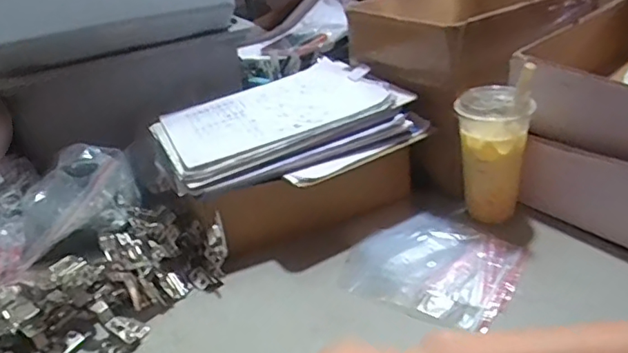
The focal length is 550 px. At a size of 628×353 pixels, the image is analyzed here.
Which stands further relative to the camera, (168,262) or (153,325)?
(168,262)

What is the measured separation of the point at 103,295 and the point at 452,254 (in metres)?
0.402

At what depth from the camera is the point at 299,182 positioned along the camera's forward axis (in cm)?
65.7

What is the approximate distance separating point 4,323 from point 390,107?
0.510m

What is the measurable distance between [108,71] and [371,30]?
0.402 m

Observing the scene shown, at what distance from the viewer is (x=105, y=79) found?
0.845 metres

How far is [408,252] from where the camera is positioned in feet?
2.206

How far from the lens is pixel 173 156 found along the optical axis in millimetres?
714

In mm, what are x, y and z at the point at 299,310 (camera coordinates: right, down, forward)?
(-16, 146, 601)

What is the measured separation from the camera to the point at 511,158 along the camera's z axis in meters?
0.670

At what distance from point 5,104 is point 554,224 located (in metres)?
0.753

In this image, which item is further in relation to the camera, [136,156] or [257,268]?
[136,156]

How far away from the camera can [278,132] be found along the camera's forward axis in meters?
0.721

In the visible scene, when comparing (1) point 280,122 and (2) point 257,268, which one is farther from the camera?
(1) point 280,122

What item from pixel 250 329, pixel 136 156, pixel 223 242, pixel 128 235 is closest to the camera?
pixel 250 329

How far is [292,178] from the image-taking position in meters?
0.665

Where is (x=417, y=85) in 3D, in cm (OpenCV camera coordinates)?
(15.0, -13.2, 80.6)

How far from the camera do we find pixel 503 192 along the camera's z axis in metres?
0.692

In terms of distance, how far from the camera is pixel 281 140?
69.1cm

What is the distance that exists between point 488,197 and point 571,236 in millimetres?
107

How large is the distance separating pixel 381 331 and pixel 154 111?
0.540 metres

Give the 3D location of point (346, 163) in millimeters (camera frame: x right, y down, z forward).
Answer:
(40, -16, 683)

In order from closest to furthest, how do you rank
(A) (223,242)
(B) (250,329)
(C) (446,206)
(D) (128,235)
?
(B) (250,329), (A) (223,242), (D) (128,235), (C) (446,206)
